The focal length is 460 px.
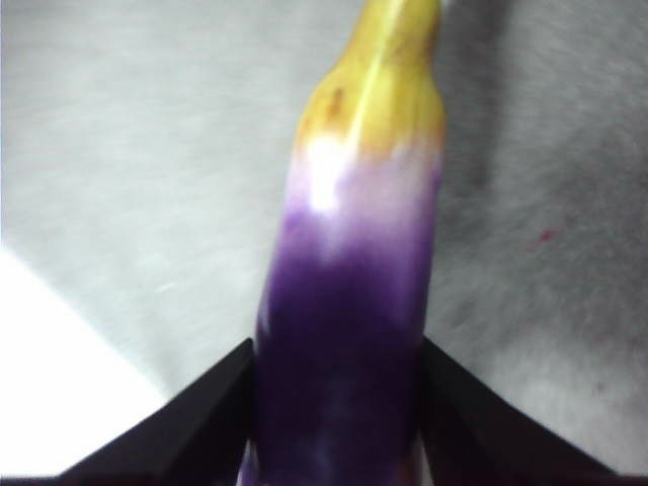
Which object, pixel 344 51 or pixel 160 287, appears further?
pixel 160 287

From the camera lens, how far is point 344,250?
86mm

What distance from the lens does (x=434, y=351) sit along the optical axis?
0.108 m

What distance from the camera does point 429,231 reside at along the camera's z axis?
93 millimetres

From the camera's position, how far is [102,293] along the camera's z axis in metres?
0.176

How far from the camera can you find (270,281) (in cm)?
9.4

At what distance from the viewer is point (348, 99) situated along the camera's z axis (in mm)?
88

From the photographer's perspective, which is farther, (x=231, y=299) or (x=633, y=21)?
(x=231, y=299)

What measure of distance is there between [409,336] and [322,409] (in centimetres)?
2.2

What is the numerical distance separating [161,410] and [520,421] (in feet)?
0.208

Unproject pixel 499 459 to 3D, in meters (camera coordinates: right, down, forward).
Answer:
(0.025, 0.032, 0.068)

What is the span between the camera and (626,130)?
0.332 feet

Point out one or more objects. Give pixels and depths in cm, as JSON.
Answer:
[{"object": "eggplant", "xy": [349, 303], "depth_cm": 8.5}]

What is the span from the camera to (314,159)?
0.294 ft

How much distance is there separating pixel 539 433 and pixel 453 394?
0.055ft

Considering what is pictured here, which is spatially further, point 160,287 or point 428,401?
point 160,287

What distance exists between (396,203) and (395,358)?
0.030 m

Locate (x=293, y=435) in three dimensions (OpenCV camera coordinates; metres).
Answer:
(-0.007, 0.037, 0.088)
